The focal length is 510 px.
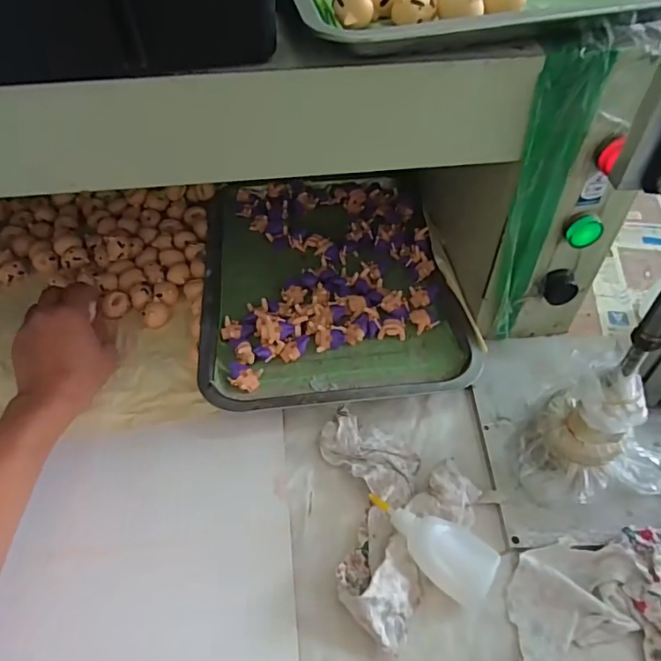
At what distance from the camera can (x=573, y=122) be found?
34.1cm

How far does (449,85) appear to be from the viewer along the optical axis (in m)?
0.58

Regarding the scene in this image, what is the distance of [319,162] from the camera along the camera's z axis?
0.66m

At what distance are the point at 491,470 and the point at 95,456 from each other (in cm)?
33.7

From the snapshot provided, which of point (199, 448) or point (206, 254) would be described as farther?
point (206, 254)

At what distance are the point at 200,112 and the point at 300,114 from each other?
121mm

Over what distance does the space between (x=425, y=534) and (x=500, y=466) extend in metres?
0.10

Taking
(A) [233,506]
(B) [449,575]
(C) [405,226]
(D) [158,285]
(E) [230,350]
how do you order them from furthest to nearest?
(C) [405,226]
(D) [158,285]
(E) [230,350]
(A) [233,506]
(B) [449,575]

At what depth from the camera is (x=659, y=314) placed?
293mm

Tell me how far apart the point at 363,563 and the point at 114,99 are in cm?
53.3

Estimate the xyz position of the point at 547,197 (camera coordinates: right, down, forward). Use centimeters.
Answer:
(16.6, -10.1, 38.7)

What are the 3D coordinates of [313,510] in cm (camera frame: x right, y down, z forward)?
(-1.4, 14.6, 41.1)

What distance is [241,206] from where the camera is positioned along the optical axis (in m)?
0.63

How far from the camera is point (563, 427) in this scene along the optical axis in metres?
0.40

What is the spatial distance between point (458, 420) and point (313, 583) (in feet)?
0.61

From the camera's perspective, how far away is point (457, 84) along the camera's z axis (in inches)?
22.78

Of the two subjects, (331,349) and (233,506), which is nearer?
(233,506)

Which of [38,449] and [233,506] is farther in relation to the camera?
[233,506]

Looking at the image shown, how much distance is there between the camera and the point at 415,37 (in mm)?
302

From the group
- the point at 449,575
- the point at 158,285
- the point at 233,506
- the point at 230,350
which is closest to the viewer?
the point at 449,575

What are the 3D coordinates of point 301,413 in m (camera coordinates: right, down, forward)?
(-0.026, 0.077, 0.467)

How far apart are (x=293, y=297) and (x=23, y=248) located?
12.57 inches

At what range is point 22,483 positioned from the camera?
1.169 ft
